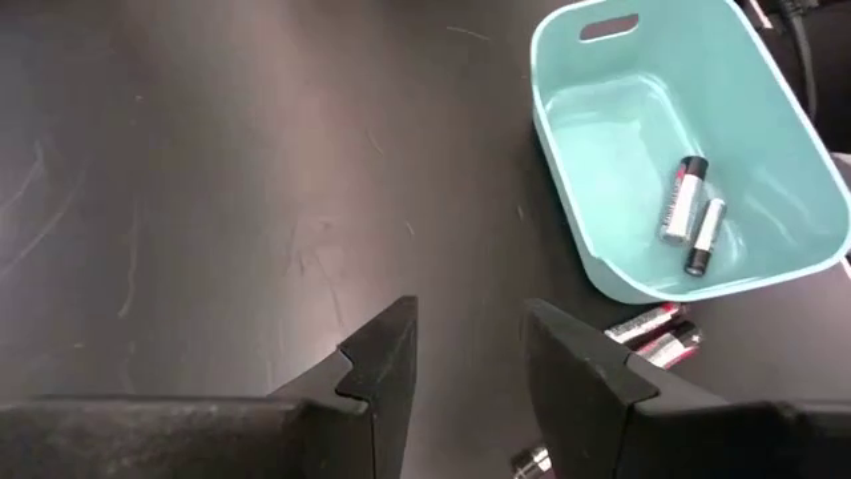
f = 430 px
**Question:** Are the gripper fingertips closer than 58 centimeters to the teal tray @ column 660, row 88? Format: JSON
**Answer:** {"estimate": true}

